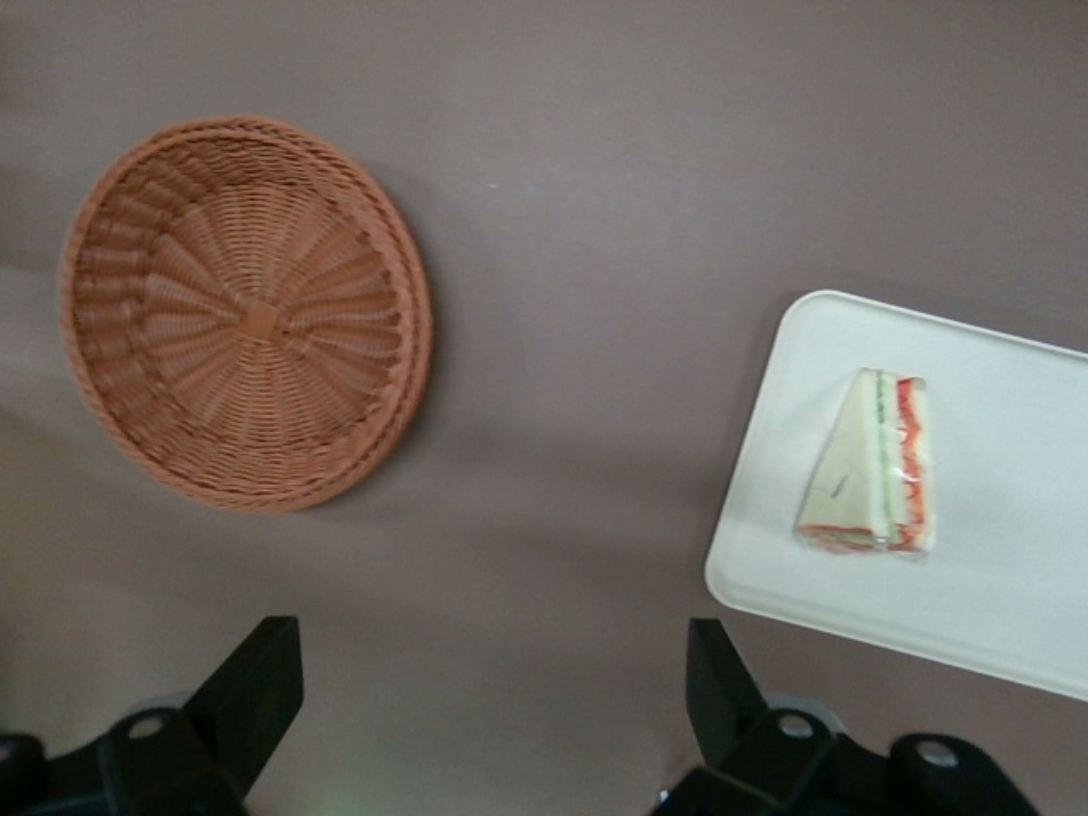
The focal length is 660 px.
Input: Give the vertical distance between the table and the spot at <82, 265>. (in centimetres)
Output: 5.0 centimetres.
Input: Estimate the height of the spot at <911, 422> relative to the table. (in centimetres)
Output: 4.1 centimetres.
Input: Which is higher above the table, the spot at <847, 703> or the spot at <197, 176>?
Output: The spot at <197, 176>.
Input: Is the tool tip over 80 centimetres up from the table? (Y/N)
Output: N.
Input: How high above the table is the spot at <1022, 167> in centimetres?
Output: 0.0 centimetres.
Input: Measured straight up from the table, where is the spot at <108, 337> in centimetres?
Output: 3.3 centimetres.
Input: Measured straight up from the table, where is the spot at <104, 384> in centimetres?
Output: 4.5 centimetres.
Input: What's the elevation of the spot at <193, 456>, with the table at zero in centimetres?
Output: 3.4 centimetres.
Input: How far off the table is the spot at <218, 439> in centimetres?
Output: 1.6 centimetres.
